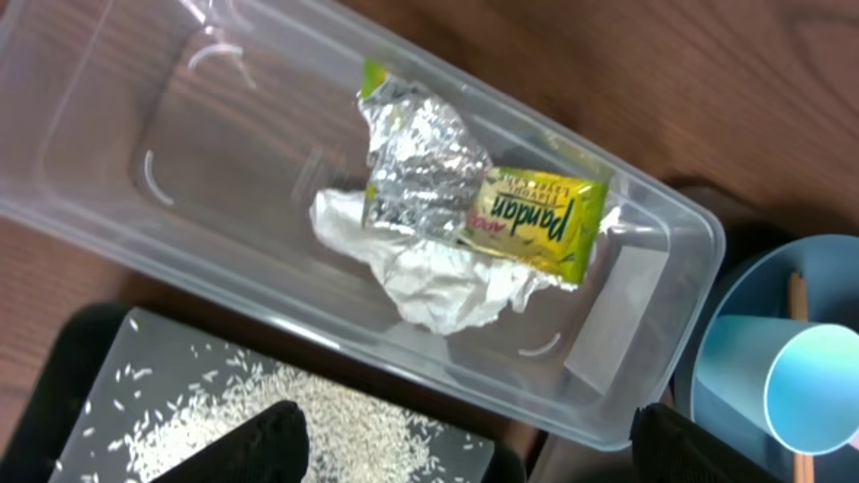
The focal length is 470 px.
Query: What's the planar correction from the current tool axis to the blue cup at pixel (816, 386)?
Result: It's 220 millimeters to the right and 128 millimeters down in the gripper's frame.
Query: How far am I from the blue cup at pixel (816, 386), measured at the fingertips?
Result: Distance is 301 millimeters.
